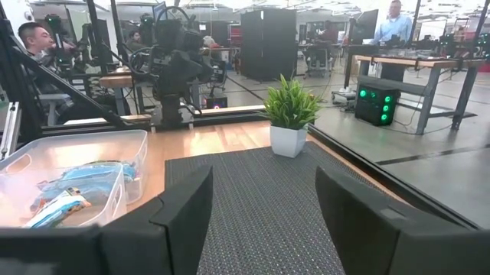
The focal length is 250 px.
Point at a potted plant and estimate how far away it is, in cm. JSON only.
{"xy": [292, 105], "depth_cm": 50.6}
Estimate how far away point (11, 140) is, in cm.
57.0
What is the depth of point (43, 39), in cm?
202.4
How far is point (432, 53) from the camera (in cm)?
306.6
